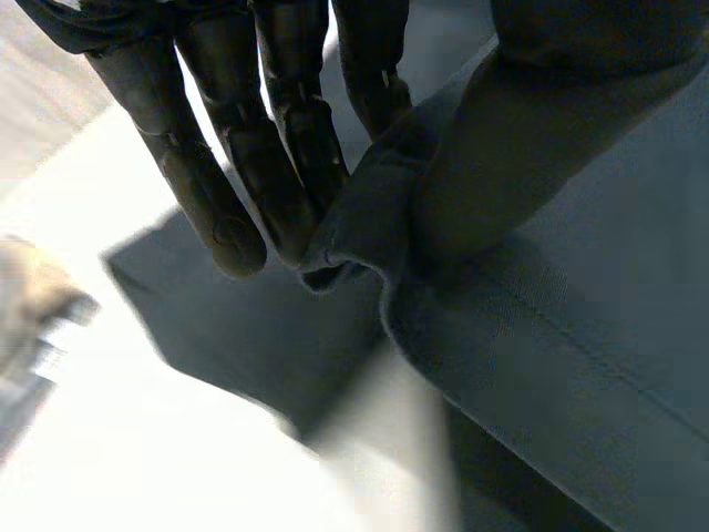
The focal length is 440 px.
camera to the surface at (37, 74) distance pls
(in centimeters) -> ~57.7 centimeters
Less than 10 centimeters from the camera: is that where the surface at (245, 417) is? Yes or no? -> no
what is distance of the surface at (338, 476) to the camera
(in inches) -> ~7.7 inches
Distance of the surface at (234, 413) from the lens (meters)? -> ~0.229 meters
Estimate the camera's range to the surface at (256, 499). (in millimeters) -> ~199 millimeters
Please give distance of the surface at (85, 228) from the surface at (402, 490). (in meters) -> ~0.393 meters
